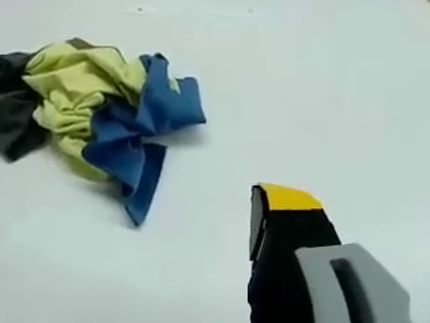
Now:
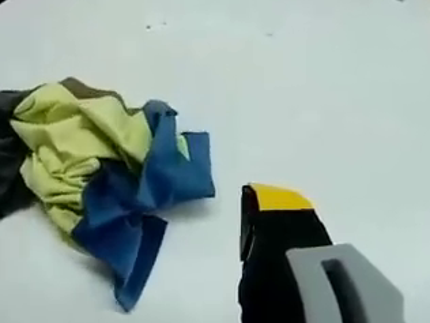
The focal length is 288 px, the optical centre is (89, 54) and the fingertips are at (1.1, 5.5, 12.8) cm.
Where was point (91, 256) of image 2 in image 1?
[100, 178]
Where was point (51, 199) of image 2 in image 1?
[62, 129]
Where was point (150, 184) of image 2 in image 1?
[148, 109]
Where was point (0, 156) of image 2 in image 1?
[15, 103]
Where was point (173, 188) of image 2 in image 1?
[169, 115]
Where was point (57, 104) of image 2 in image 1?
[64, 56]
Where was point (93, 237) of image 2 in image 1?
[101, 156]
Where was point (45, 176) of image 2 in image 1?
[56, 113]
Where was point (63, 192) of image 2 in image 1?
[73, 122]
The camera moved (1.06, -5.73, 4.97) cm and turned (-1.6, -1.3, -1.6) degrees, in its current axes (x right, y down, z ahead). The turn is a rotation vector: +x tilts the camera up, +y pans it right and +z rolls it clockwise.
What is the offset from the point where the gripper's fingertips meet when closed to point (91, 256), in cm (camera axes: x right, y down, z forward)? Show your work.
Same point in image 1: (100, 178)
Lens distortion: too large to triangulate
Estimated depth ≈ 19.5 cm
Right of the camera ≈ 0.2 cm
Down from the camera ≈ 16.7 cm
Offset = (right, down, depth) − fingertips = (0.2, 16.7, 19.5) − (1.1, 5.5, 12.8) = (-0.9, 11.2, 6.7) cm
Between the fingers? no
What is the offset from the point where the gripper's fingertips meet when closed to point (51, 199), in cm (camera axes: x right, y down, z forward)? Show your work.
Same point in image 1: (62, 129)
Lens distortion: too large to triangulate
Estimated depth ≈ 21.5 cm
Right of the camera ≈ -3.2 cm
Down from the camera ≈ 12.0 cm
Offset = (right, down, depth) − fingertips = (-3.2, 12.0, 21.5) − (1.1, 5.5, 12.8) = (-4.3, 6.5, 8.7) cm
Between the fingers? no
